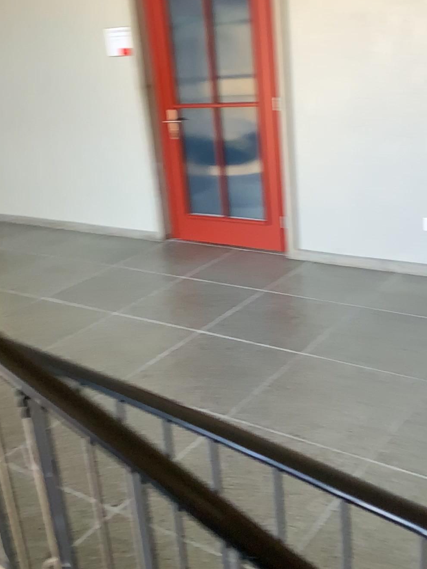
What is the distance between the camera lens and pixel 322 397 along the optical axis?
3102 mm

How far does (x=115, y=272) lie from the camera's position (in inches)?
197

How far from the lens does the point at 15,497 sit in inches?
97.2

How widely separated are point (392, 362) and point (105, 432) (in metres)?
2.64

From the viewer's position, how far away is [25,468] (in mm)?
2630

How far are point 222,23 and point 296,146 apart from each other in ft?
3.53

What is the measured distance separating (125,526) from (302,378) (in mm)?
1232

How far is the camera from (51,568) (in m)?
2.10

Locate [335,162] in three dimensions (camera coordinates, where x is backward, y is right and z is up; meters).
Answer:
(-4.58, 0.82, 0.83)

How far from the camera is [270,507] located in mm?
2420

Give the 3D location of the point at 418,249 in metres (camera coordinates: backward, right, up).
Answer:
(-4.43, 1.35, 0.23)

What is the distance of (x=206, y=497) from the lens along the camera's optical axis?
83 centimetres

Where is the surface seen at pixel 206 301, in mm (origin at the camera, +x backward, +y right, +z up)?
(-4324, -46, -104)

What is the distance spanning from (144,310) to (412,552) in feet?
8.10

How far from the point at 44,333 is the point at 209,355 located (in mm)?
1095

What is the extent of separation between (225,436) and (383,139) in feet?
9.32

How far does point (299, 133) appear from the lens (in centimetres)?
467

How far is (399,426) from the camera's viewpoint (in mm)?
2815
